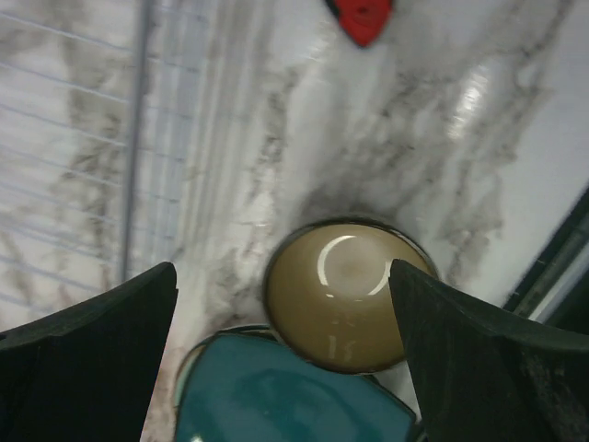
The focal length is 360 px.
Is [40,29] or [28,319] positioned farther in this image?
[28,319]

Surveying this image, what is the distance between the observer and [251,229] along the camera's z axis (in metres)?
0.283

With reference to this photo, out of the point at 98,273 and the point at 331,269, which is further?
the point at 98,273

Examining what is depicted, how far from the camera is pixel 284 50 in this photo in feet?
0.767

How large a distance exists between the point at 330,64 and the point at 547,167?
15.5 centimetres

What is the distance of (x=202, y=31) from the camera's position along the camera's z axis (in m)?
0.238

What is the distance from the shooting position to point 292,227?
277mm

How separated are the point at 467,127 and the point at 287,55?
0.125 m

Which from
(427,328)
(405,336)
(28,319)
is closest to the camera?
(427,328)

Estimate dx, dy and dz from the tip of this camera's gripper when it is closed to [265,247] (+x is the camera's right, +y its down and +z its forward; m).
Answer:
(-0.019, 0.000, 0.138)

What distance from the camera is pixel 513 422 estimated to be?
0.068m

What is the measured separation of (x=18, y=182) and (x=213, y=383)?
0.238 m

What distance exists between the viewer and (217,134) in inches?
10.27

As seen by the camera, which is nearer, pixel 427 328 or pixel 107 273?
pixel 427 328

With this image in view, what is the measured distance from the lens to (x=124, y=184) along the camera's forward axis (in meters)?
0.289

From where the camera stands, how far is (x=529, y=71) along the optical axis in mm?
215

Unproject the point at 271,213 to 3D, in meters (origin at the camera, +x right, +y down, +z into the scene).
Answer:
(-0.019, -0.007, 0.275)

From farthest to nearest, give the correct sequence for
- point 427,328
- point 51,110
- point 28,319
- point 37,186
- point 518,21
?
point 28,319 > point 37,186 > point 51,110 > point 518,21 > point 427,328

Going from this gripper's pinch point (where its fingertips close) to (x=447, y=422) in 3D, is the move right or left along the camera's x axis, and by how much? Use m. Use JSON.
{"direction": "right", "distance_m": 0.046}

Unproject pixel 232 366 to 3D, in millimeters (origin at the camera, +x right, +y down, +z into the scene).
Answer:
(-51, 114, 284)

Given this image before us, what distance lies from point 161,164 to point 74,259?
0.134 m

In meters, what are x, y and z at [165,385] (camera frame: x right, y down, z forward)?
(-0.133, 0.163, 0.361)

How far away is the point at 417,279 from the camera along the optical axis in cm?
11.9

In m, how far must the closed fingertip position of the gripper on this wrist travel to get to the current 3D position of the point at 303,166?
0.126

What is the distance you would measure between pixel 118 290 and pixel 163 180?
0.607 ft

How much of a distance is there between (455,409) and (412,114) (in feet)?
0.621

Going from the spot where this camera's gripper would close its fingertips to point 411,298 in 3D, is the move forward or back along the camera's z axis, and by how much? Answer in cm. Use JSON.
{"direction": "back", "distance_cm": 2.6}
